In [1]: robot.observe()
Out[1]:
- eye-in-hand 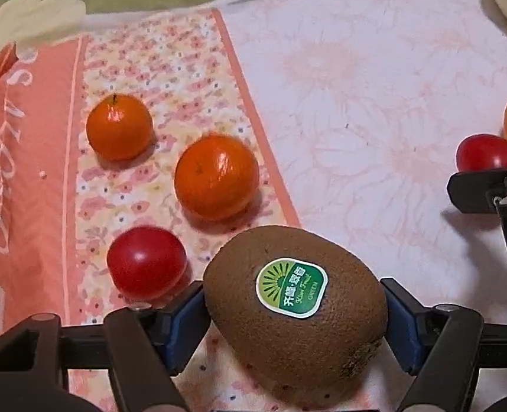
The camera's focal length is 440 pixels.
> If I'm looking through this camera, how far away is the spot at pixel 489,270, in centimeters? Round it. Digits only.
18
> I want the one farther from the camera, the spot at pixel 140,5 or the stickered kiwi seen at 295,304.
spot at pixel 140,5
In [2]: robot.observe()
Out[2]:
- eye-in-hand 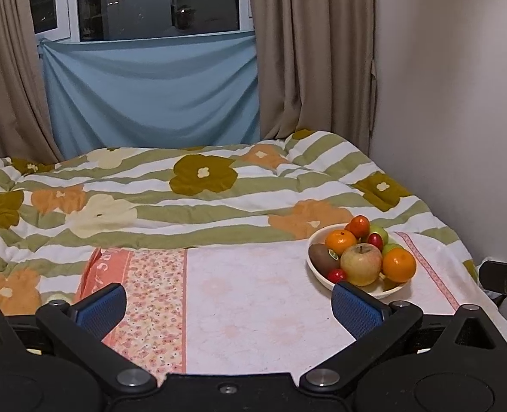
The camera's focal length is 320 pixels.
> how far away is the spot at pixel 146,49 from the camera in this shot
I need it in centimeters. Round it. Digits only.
144
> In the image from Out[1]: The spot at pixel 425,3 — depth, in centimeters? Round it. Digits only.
32
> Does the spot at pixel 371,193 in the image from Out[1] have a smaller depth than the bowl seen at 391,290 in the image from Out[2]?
Yes
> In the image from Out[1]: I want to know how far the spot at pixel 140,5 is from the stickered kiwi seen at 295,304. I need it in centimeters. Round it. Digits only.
70
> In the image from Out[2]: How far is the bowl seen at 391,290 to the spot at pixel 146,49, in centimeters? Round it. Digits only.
155
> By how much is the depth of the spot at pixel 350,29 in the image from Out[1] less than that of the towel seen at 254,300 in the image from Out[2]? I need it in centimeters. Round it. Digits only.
20
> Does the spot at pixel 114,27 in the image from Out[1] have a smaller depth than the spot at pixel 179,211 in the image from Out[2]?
Yes
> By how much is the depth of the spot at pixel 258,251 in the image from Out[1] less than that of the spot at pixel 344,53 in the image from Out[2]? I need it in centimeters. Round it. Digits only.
133
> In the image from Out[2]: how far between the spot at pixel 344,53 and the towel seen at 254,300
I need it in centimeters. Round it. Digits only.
142
